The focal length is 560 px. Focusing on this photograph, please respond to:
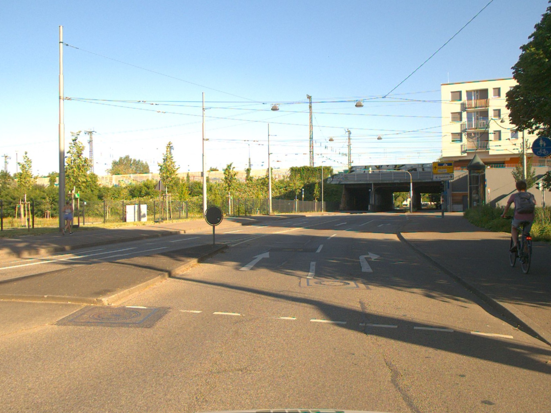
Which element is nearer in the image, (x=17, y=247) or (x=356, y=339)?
(x=356, y=339)

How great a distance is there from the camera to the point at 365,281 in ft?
37.4

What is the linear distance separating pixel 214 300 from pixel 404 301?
3053mm

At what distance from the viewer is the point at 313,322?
7.31 m

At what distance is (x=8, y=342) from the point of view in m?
6.10

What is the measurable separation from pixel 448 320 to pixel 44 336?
512 centimetres

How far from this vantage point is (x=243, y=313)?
7812mm

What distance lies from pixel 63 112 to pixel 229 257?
56.0ft

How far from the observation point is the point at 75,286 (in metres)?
9.97

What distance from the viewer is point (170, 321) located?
7359mm

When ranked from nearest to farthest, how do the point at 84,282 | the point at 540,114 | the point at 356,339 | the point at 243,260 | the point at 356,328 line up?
the point at 356,339 → the point at 356,328 → the point at 84,282 → the point at 243,260 → the point at 540,114

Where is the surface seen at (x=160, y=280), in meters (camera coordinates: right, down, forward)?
(-2.33, 1.44, 11.28)

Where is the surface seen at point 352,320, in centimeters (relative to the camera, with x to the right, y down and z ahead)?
(103, 146, 749)

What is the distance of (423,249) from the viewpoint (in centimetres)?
1908

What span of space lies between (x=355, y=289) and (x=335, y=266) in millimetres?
3666

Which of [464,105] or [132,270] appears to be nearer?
[132,270]

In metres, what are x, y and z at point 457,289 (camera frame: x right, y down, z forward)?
(3.45, 1.49, 10.55)

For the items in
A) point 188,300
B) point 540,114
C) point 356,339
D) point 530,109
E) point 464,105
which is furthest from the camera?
point 464,105

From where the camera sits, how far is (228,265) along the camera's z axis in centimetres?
1441

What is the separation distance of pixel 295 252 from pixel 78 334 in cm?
1225

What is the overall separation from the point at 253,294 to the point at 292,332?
289cm

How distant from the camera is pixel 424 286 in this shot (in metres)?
10.7

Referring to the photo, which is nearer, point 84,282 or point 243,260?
point 84,282
